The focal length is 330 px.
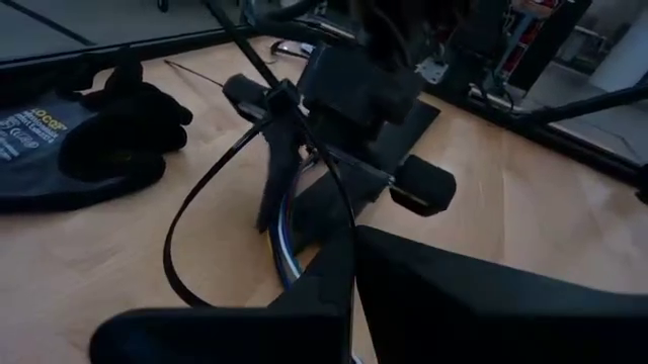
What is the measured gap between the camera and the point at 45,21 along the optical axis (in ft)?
6.970

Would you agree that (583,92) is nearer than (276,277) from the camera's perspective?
No

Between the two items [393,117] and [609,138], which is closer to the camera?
[393,117]

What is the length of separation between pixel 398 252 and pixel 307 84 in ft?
0.518

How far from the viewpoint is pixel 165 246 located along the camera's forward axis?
0.215m

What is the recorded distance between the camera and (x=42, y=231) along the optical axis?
204 mm

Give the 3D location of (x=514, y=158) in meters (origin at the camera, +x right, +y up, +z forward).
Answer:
(0.293, 0.042, 0.506)

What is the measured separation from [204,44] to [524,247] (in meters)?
0.502

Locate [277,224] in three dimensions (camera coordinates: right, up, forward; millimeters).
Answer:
(-35, -29, 241)

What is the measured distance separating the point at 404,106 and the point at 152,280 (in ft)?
0.618

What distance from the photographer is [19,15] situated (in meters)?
2.080

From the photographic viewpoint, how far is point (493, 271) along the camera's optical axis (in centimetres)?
6.0

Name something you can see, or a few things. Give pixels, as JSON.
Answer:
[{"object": "black zip tie", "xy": [186, 204]}]

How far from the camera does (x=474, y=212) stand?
1.178 feet

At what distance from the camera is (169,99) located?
0.277m

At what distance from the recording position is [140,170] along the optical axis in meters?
0.248

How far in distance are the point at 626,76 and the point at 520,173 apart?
18.068 feet

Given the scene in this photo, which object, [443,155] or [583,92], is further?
[583,92]
